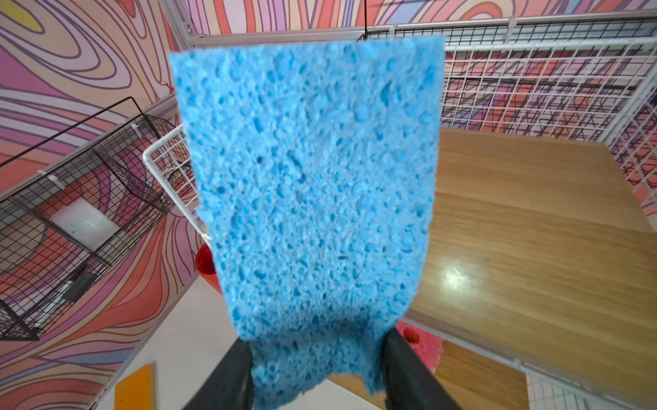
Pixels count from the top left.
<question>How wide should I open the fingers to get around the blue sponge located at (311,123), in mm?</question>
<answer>63 mm</answer>
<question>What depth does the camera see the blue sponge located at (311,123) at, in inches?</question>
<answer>2.3 in</answer>
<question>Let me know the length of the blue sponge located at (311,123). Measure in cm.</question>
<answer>10.0 cm</answer>
